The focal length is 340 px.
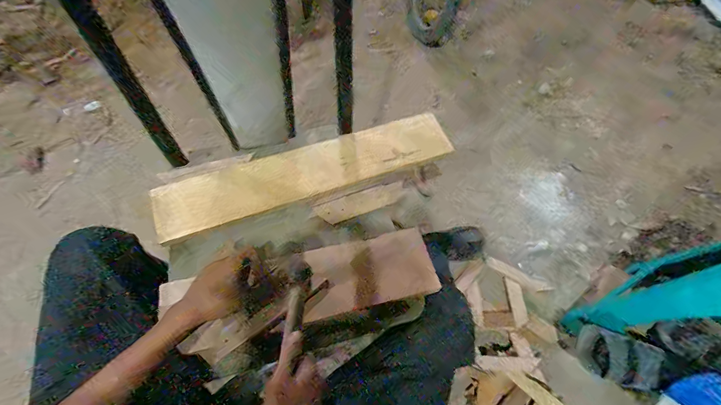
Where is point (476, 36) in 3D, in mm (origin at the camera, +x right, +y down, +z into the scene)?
(449, -642, 1308)

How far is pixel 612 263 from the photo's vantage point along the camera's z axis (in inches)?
40.56

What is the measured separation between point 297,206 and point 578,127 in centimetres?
123.7

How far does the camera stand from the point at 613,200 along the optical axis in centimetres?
117.8

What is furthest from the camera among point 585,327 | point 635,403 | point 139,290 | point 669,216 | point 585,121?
point 585,121

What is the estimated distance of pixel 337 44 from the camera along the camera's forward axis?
1.920 feet

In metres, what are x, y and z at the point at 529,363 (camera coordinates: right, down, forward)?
(0.408, 0.390, 0.816)

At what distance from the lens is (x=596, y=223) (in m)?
1.115

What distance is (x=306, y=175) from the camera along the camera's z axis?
664 mm

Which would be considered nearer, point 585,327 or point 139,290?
point 139,290

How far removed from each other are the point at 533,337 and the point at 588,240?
402mm

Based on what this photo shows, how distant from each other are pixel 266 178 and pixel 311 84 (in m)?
0.194

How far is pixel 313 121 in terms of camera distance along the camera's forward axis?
68.4 centimetres

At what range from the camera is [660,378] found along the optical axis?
729 millimetres

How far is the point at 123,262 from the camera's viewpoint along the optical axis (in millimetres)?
482

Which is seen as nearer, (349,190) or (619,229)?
(349,190)

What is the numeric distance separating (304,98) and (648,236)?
3.749 feet

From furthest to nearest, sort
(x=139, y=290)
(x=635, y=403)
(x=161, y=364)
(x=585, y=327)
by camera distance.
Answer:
(x=585, y=327), (x=635, y=403), (x=139, y=290), (x=161, y=364)

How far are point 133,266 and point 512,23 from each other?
1.413 m

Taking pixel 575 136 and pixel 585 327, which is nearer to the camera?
pixel 585 327

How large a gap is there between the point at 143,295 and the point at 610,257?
1.223 metres

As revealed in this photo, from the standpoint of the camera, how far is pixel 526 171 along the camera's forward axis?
47.64 inches

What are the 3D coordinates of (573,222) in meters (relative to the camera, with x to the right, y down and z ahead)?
(0.706, 0.067, 1.120)
